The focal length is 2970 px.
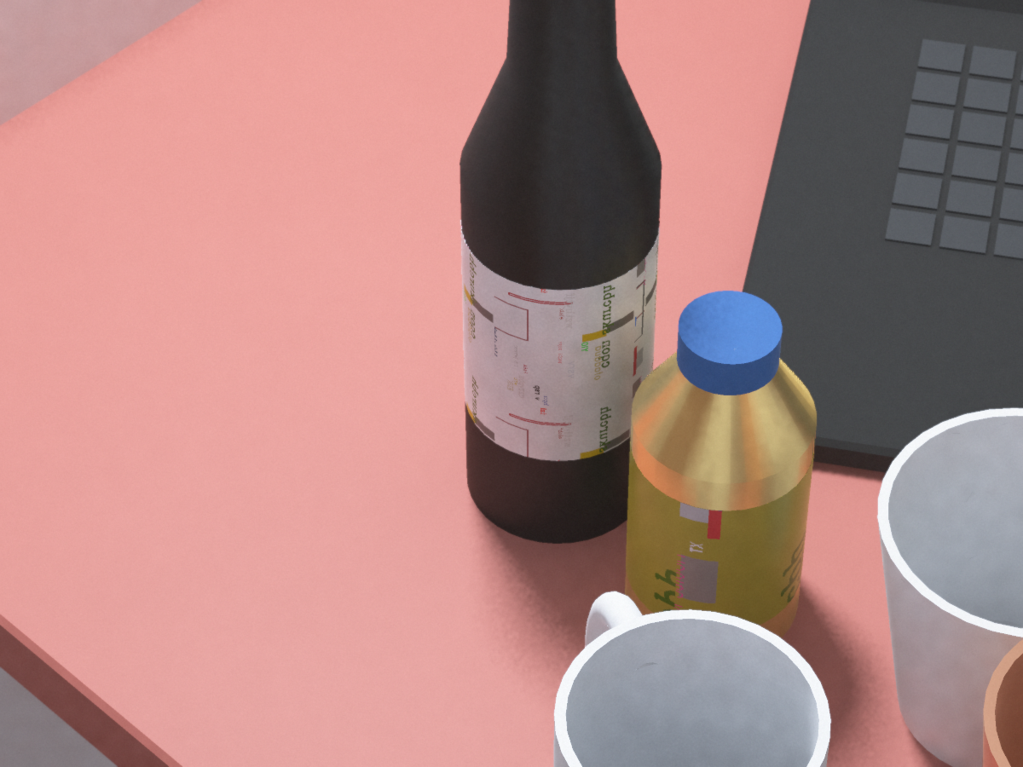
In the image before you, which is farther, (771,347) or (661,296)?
(661,296)

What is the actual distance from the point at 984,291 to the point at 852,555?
0.121 metres

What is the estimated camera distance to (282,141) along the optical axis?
109.6cm

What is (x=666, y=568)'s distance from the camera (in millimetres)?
902

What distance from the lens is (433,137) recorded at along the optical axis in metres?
1.097

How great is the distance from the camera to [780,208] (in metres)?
1.052

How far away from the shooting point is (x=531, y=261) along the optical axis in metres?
0.871

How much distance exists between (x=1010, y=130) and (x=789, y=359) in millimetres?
145

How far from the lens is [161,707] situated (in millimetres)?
915

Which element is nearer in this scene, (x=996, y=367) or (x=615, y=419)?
(x=615, y=419)

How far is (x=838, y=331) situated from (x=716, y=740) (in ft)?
0.715

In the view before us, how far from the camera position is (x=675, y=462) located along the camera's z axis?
86.8 centimetres

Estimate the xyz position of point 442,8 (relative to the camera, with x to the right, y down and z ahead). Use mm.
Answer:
(-27, -145, 1149)

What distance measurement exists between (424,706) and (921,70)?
338 mm

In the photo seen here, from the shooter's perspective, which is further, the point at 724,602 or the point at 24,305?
the point at 24,305

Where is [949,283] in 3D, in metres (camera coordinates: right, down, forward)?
(0.151, -0.035, 1.026)

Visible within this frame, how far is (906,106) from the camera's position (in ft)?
3.574
